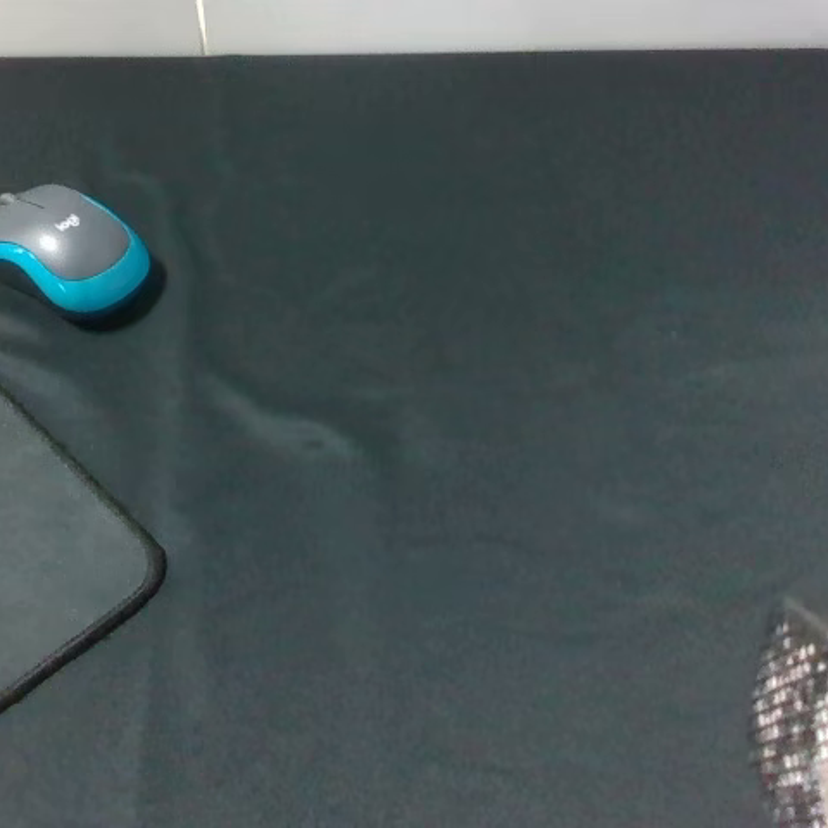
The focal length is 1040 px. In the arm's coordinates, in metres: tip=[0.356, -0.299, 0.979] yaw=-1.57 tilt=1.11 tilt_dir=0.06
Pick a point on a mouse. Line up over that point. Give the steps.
Mouse: at (57, 247)
Spot straight below the gripper: below the picture
Gap right in the picture ≈ -0.137 m
Gap up in the picture ≈ 0.306 m
Picture right, in the arm's axes = (cos(yaw), sin(yaw)) = (cos(-1.57), sin(-1.57)) = (0.001, -1.000)
Picture up, in the arm's axes = (-sin(yaw), cos(yaw)) = (1.000, 0.001)
Move = gap right · picture right + gap up · picture up = -0.137 · (0.001, -1.000) + 0.306 · (1.000, 0.001) = (0.306, 0.137) m
Goal = tip + move = (0.356, -0.299) + (0.306, 0.137) = (0.662, -0.162) m
Distance to move = √(0.306² + 0.137²) = 0.335 m
Already lined up (within 0.02 m)? 0.335 ≥ 0.02, so no
